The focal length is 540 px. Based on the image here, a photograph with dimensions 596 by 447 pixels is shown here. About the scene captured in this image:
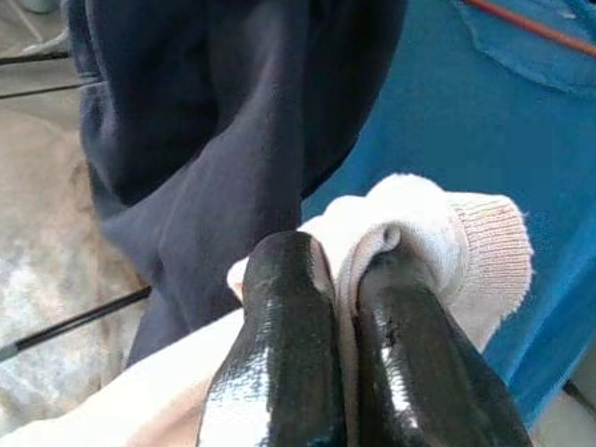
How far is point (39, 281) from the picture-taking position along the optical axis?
0.89 meters

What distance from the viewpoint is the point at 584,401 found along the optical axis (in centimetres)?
100.7

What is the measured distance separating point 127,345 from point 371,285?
0.85 metres

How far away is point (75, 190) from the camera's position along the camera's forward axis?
41.78 inches

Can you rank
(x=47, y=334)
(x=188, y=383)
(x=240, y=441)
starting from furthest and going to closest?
1. (x=47, y=334)
2. (x=188, y=383)
3. (x=240, y=441)

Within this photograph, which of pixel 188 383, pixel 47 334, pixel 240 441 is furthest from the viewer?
pixel 47 334

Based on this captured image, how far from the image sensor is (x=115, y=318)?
884 millimetres

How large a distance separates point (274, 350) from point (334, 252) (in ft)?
0.08

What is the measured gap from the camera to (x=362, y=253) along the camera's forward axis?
82 mm

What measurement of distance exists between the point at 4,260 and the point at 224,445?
0.97 metres

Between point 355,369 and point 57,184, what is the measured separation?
3.617 feet

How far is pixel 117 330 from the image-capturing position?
0.87 meters

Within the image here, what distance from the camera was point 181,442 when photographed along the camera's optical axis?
0.318 feet

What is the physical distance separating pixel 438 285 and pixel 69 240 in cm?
98.3

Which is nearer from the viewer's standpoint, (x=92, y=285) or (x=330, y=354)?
(x=330, y=354)

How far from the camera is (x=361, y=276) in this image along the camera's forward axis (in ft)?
0.27

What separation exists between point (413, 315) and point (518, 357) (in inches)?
17.66

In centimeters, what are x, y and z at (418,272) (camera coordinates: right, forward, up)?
(1.8, 7.8, -0.7)

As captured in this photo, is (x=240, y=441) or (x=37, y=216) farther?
(x=37, y=216)

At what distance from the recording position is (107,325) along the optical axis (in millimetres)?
871

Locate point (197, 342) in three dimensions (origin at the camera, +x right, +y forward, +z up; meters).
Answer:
(-0.020, 0.105, -0.024)

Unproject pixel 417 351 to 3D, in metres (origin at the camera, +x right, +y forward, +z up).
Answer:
(0.014, 0.062, -0.015)
